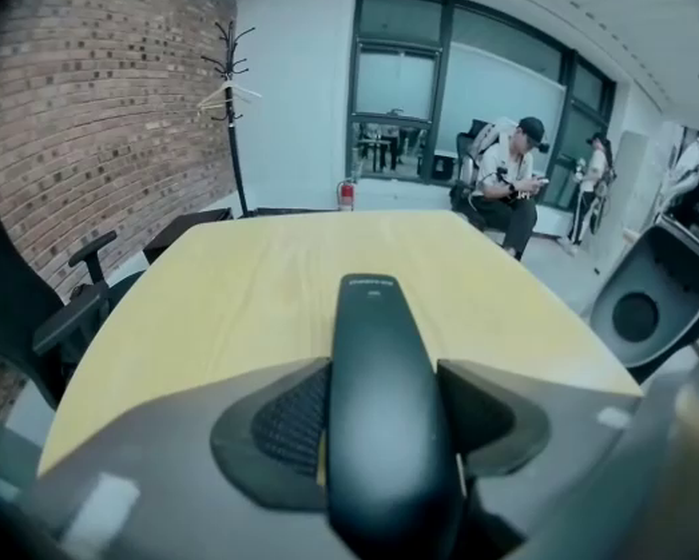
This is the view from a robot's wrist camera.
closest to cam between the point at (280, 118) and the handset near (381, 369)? That would be the handset near (381, 369).
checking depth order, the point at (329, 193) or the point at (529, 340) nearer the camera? Closer: the point at (529, 340)
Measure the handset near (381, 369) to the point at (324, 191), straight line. It's about 2.17 meters.
